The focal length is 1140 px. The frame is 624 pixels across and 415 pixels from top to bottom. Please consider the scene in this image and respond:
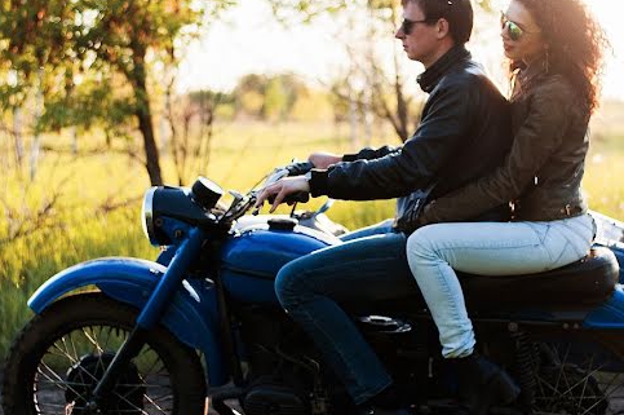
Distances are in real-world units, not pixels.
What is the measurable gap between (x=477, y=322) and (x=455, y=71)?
103 cm

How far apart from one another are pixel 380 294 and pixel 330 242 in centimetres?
48

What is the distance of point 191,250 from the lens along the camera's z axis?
190 inches

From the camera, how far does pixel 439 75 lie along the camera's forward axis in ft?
15.0

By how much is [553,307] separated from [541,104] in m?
0.85

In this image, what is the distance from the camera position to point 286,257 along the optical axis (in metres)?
4.81

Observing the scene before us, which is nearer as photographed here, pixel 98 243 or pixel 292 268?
pixel 292 268

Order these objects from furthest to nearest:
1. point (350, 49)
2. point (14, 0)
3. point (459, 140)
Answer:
1. point (350, 49)
2. point (14, 0)
3. point (459, 140)

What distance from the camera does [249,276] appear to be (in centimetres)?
482

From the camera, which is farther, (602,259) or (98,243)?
(98,243)

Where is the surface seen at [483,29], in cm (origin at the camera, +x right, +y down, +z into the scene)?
(150, -156, 994)

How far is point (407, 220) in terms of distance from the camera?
4.66 m

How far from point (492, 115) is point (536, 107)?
0.62 ft

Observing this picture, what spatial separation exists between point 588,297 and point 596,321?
0.13m

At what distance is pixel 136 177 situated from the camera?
11.3 m

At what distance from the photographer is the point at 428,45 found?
179 inches

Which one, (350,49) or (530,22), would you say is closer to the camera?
(530,22)

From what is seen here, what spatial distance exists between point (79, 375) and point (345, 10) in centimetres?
571

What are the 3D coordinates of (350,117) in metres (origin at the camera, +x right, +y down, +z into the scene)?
(0.68, -1.58, 19.93)

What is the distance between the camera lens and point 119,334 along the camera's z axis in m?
5.11

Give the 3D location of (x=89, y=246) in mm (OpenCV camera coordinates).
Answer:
(-1801, 314, 9247)

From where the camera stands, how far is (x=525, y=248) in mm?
4406

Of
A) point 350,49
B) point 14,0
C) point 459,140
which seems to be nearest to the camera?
point 459,140
